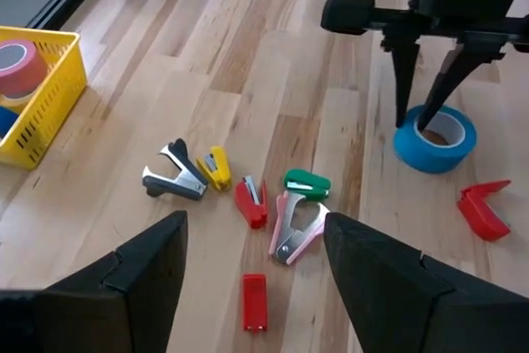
(1) If the blue roll at (430, 158) tows the pink tape roll at (12, 65) behind it, which way is the pair heading in the image, right or left? Answer in JSON.
Solution: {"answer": "right"}
(2) Tap the pink tape roll at (12, 65) on its right side, camera view. Does the pink tape roll at (12, 65) end up farther or closer, relative to the blue roll at (430, 158)? Answer in JSON.
Solution: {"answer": "farther"}
(3) From which side should air be blown at the yellow basket at (21, 149) to move it toward the photo's middle, right or left? Answer in JSON.
Solution: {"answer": "left"}
